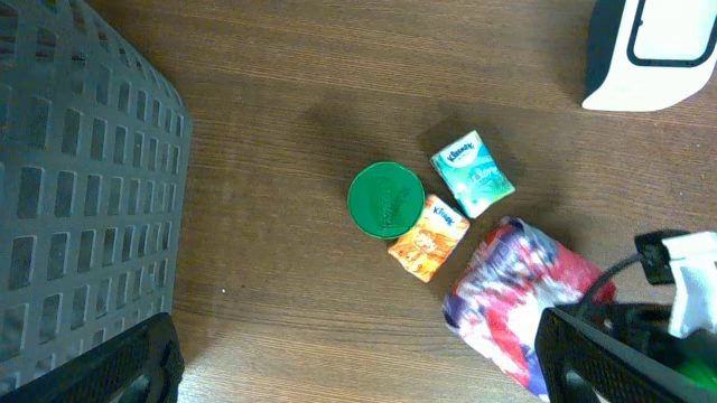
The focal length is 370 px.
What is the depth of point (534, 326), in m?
0.322
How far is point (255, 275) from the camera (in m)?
0.396
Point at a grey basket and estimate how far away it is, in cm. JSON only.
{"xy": [95, 121], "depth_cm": 23.9}
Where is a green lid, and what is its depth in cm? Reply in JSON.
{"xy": [387, 196], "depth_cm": 31.0}
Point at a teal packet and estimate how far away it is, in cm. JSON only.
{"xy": [464, 163], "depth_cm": 36.1}
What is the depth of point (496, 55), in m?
0.393
